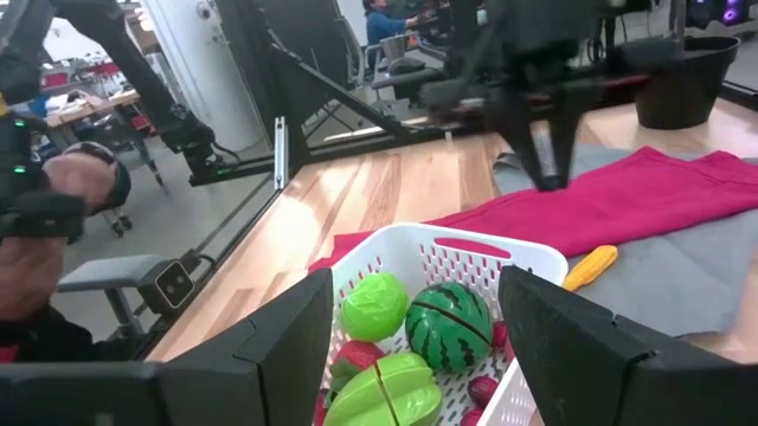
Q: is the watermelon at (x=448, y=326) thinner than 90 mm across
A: yes
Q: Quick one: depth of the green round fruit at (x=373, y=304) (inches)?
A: 10.4 in
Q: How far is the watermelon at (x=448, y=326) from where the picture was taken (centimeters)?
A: 25.3 cm
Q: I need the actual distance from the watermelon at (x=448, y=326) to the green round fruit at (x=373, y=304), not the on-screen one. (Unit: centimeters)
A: 5.2 cm
